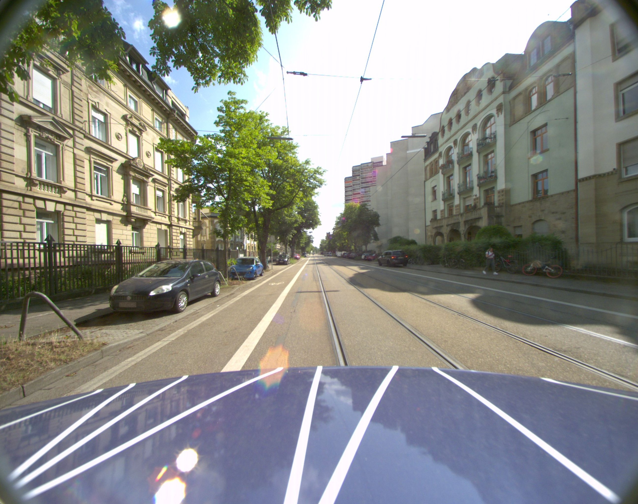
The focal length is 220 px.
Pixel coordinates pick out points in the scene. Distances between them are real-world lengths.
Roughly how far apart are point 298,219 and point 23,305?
3465 centimetres

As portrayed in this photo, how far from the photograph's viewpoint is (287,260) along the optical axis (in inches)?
1292

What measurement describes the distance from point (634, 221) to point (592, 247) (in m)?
2.10

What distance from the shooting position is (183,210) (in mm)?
25244

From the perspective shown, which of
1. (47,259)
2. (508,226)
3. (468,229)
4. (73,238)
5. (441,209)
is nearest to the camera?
(47,259)

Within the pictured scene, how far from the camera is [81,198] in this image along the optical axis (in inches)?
548

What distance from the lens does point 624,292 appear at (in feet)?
25.2

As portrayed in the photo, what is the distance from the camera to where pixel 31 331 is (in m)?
5.06

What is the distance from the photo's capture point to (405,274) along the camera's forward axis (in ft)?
51.9

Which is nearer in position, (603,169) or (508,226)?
(603,169)

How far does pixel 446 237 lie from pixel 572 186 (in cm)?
1149

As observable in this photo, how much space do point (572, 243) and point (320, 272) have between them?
17.4 metres

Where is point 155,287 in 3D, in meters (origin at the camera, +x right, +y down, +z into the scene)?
(-4.44, 0.89, 6.02)

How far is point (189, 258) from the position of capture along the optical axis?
15.6m

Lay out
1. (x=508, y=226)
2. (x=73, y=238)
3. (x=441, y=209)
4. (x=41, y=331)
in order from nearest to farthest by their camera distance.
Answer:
(x=41, y=331) < (x=73, y=238) < (x=508, y=226) < (x=441, y=209)

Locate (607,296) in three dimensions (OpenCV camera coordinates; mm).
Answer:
(9258, 1348, 7215)

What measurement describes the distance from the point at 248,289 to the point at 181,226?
17723 millimetres

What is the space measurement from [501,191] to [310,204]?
32353 millimetres

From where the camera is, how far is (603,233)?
531 inches

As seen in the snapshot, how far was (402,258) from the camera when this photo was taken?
22083 millimetres

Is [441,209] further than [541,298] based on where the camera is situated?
Yes

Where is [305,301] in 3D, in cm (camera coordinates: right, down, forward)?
(-51, 163, 773)

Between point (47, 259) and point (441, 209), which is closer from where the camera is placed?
point (47, 259)
